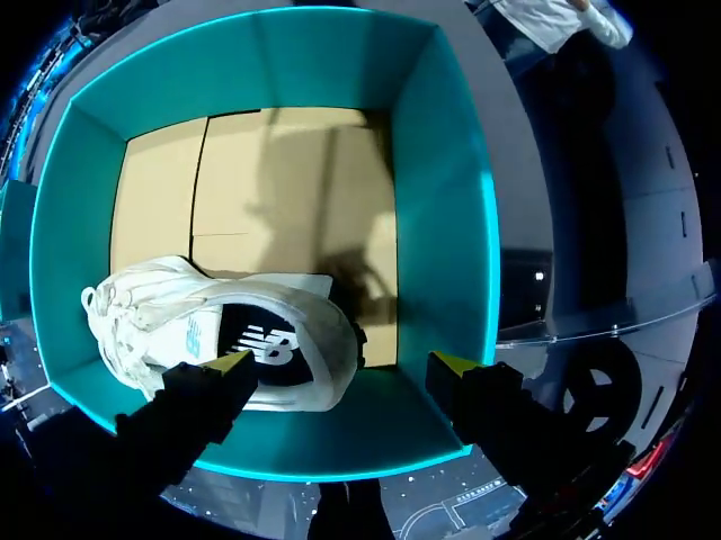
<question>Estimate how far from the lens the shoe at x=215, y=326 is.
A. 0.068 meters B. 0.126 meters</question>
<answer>B</answer>
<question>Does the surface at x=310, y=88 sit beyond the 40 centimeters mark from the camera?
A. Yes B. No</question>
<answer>B</answer>
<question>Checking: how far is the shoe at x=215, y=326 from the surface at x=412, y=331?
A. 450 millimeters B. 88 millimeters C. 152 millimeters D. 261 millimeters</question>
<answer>C</answer>
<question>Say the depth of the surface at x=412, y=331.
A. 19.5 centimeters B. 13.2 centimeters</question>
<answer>A</answer>
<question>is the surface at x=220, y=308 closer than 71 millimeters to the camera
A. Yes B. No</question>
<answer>B</answer>
